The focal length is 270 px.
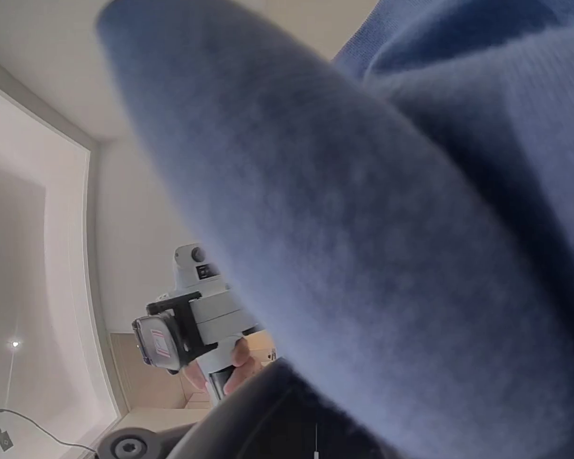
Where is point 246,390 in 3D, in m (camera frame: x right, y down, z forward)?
(-0.013, 0.048, 0.072)

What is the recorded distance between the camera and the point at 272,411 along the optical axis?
6.4 cm

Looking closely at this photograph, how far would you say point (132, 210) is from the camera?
2123 millimetres

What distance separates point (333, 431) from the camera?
7.2cm

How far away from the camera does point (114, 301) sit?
1.97 m

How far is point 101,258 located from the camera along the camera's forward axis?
2.01m

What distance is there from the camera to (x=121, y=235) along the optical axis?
2074 mm

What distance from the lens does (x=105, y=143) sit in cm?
216.0

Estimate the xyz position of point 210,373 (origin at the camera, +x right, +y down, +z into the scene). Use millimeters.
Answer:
(-95, 170, 286)

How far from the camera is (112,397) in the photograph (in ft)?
5.52

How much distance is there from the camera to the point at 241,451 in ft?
0.16

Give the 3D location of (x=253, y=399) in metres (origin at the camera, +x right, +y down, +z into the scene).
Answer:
(-0.011, 0.048, 0.067)

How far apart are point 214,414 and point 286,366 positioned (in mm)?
30

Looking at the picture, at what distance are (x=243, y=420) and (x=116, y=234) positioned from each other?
2.49 metres
